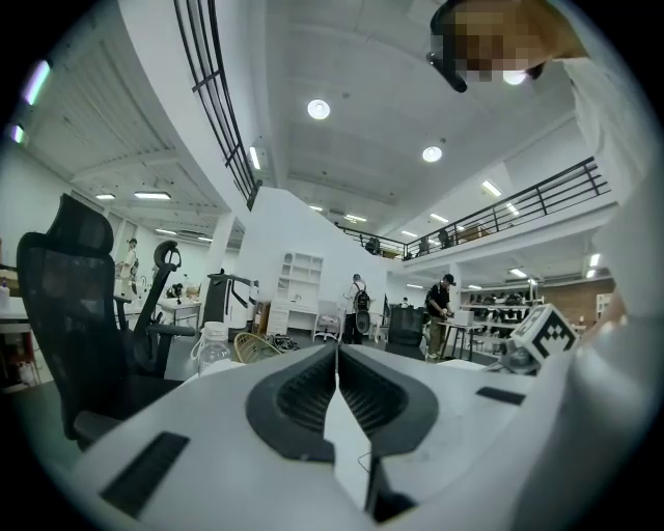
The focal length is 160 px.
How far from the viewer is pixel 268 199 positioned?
3946 millimetres

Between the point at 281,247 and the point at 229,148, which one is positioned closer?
the point at 229,148

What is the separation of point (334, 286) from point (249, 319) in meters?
2.087

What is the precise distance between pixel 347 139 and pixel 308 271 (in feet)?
14.501

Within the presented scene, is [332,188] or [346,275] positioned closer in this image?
[346,275]

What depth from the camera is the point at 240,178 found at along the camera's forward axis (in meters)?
3.170

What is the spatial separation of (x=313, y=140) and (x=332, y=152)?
798mm

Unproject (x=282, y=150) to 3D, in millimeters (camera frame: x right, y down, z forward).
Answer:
(-1777, -4024, 4628)

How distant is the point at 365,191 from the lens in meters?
6.576

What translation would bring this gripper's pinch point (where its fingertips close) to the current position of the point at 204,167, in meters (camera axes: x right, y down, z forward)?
(-1.829, -1.443, 1.515)

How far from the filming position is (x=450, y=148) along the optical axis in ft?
11.329

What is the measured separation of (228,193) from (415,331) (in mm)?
3911

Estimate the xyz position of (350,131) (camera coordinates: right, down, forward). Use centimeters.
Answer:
(51.9, -416.9, 395.7)

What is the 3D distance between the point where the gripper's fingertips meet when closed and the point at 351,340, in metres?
3.711

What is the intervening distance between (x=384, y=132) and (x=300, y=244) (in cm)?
420.8

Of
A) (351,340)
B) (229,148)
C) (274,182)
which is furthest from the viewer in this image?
(274,182)

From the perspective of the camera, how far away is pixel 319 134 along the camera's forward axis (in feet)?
13.856

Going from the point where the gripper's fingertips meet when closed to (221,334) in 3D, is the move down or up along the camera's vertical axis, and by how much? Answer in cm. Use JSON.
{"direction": "down", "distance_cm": 11.0}

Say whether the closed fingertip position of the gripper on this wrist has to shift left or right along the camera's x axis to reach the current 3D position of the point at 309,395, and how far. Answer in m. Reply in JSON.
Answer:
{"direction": "left", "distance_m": 0.025}

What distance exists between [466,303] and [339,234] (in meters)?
4.244

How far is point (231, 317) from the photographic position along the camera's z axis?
217.0cm

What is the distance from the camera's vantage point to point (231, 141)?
2243mm

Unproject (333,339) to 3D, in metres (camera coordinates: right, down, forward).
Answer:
(0.004, 1.728, 3.415)

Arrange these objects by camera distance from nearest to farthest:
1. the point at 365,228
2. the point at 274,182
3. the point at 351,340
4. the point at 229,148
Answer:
the point at 229,148 < the point at 351,340 < the point at 274,182 < the point at 365,228

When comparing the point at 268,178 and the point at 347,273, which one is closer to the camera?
the point at 347,273

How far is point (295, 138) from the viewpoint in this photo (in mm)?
4485

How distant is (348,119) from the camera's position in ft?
11.759
